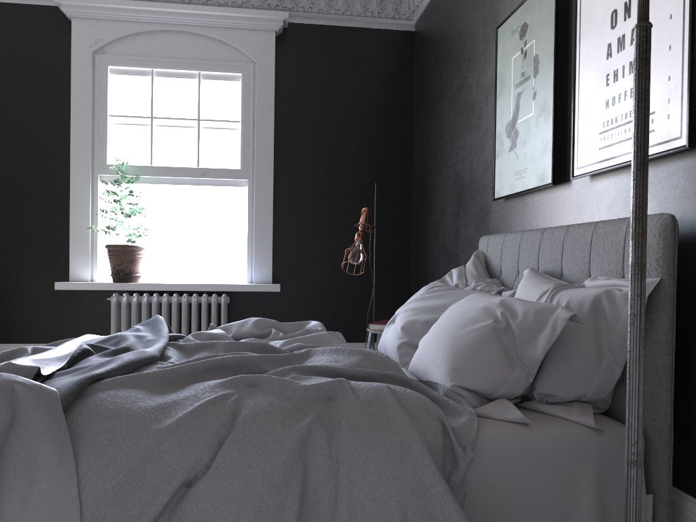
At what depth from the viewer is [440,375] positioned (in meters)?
2.24

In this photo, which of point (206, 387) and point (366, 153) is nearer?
point (206, 387)

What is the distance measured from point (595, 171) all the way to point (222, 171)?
388 centimetres

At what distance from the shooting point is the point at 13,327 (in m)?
5.58

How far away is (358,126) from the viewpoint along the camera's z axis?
5992mm

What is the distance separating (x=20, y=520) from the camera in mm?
1587

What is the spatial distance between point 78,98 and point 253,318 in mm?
3543

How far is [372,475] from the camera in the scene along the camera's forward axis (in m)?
1.76

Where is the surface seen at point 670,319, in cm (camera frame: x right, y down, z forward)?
(107, 15, 200)

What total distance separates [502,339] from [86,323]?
15.1 feet

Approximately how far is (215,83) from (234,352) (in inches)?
149

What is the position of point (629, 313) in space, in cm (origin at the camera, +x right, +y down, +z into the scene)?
(61, 9, 131)

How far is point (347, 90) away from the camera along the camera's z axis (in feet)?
19.6

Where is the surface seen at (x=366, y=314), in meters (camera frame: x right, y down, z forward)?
(0.19, 0.41, 6.03)

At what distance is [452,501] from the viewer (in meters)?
1.72

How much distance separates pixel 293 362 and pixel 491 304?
2.80ft

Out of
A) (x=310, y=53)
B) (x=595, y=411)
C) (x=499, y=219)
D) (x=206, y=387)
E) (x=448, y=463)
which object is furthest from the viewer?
(x=310, y=53)

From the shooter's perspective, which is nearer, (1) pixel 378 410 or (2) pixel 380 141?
(1) pixel 378 410

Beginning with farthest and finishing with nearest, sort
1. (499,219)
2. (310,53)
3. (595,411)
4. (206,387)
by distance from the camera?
(310,53) > (499,219) > (595,411) > (206,387)

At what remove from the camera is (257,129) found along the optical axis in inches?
225

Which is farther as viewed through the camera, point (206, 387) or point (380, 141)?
point (380, 141)

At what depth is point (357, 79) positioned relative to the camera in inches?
236

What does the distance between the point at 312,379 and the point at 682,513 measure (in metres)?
1.37
